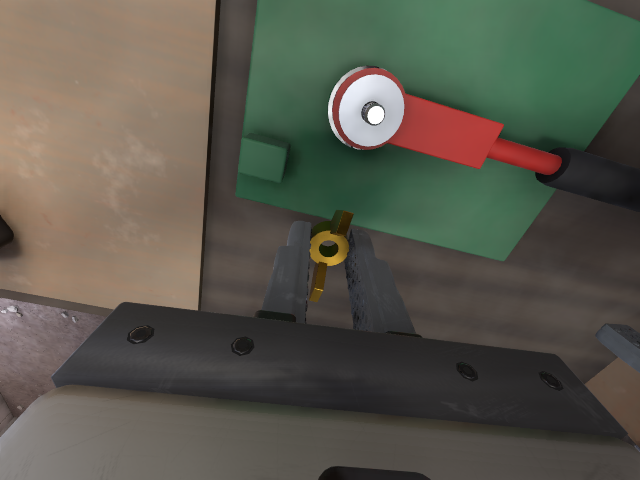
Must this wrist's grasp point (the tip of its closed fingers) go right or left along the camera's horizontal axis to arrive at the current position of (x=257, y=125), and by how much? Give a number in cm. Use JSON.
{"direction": "left", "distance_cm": 4.8}

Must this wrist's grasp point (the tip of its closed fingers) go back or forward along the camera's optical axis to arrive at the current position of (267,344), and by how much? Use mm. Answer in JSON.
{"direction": "back", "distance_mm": 94}

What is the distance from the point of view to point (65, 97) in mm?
186

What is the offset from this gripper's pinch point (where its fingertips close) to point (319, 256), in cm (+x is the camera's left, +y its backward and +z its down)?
(0.5, 0.6, 0.9)

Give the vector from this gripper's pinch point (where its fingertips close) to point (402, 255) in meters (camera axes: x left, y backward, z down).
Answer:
(-0.075, -0.107, 0.015)

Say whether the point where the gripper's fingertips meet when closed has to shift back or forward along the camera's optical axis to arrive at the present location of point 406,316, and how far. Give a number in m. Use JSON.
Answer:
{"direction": "back", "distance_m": 0.060}

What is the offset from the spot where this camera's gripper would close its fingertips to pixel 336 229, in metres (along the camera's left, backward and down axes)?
(-0.003, 0.028, -0.005)

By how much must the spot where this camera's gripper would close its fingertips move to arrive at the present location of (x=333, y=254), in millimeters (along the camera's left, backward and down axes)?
(-3, 5, 8)

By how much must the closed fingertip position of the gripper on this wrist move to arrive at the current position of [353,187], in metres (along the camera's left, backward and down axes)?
(-0.021, -0.053, -0.041)

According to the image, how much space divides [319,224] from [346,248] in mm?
20

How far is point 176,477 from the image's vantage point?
3.6cm

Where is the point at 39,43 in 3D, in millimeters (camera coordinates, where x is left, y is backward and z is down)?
(179, -171, -125)

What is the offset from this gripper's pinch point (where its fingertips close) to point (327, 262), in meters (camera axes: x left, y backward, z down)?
(0.000, 0.004, 0.012)

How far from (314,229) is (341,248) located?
18mm

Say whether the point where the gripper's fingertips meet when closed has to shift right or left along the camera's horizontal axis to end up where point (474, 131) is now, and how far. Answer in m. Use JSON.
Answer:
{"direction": "right", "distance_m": 0.082}

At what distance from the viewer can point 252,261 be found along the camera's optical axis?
0.867 ft

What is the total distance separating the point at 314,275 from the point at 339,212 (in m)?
0.04

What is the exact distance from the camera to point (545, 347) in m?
0.32

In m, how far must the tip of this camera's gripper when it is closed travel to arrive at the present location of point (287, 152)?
0.07

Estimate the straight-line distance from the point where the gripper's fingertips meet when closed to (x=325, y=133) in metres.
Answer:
0.08
